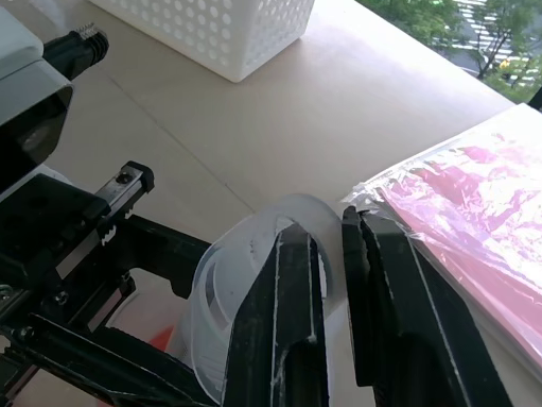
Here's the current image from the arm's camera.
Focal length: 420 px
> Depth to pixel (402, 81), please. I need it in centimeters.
48.7 centimeters.
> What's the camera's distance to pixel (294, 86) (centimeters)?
43.2 centimeters.
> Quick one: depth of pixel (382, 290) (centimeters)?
6.8 centimeters.
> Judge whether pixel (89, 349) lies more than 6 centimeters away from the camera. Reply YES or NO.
YES.
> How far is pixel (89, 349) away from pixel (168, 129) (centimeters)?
26.1 centimeters.
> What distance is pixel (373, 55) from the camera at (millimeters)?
504 millimeters.
